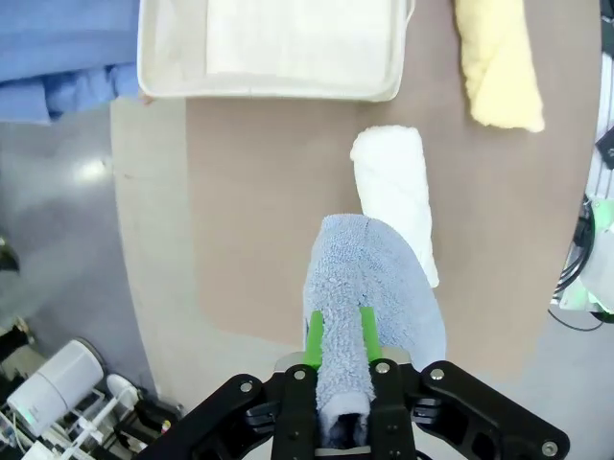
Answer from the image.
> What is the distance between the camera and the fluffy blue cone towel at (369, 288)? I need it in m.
0.162
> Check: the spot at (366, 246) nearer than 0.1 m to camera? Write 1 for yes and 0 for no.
0
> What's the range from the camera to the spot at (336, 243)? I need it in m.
0.191
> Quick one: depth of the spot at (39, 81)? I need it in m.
0.369
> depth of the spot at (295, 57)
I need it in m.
0.415
